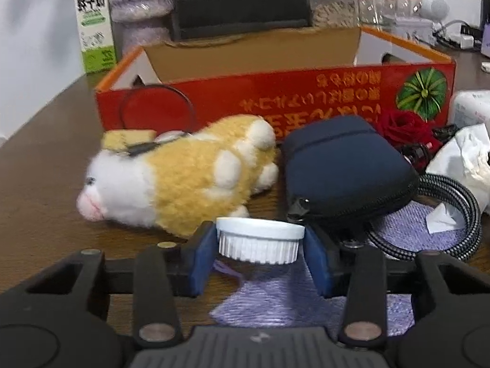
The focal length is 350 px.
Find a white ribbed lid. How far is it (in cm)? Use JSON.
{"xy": [260, 240], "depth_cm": 14.4}
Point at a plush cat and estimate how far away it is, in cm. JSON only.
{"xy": [180, 181], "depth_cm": 18.0}
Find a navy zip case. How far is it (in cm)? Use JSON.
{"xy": [347, 167], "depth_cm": 19.0}
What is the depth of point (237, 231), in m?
0.14
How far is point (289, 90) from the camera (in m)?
0.28
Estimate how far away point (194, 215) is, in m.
0.18
